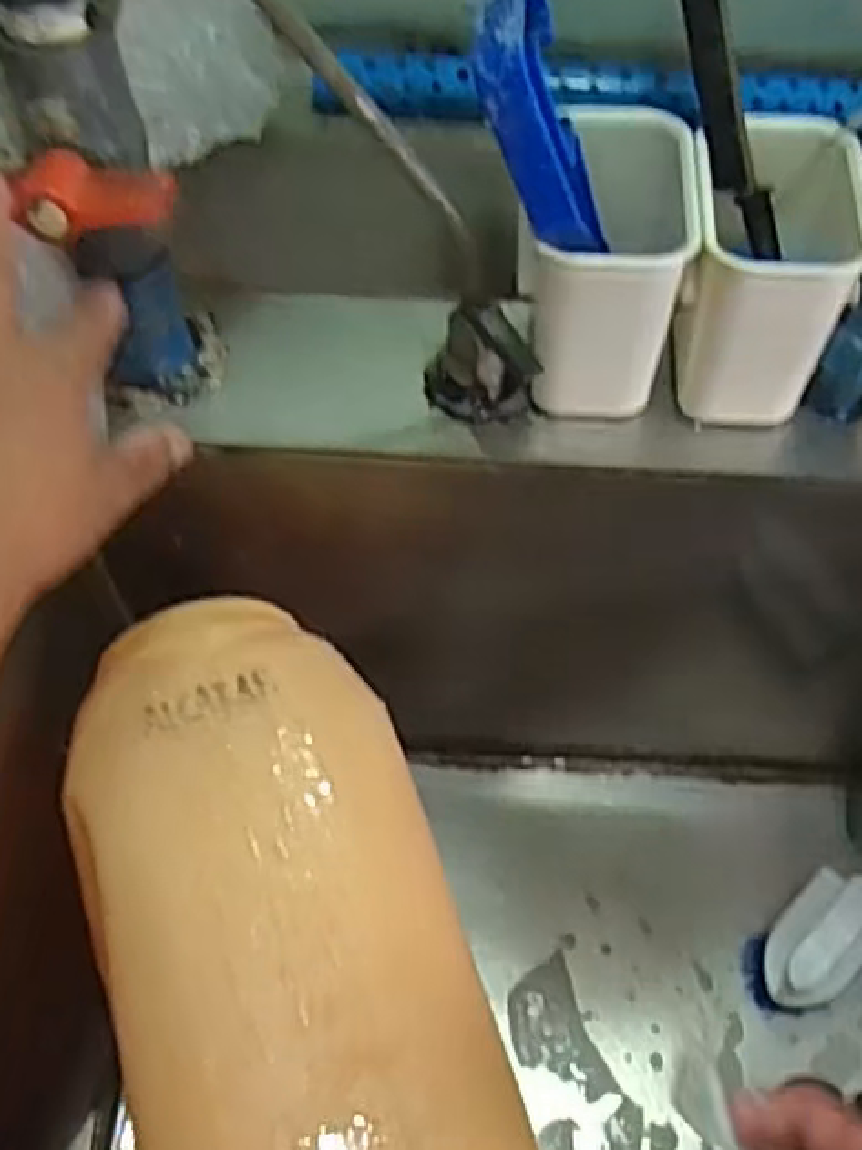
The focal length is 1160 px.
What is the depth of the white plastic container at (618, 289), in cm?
52.7
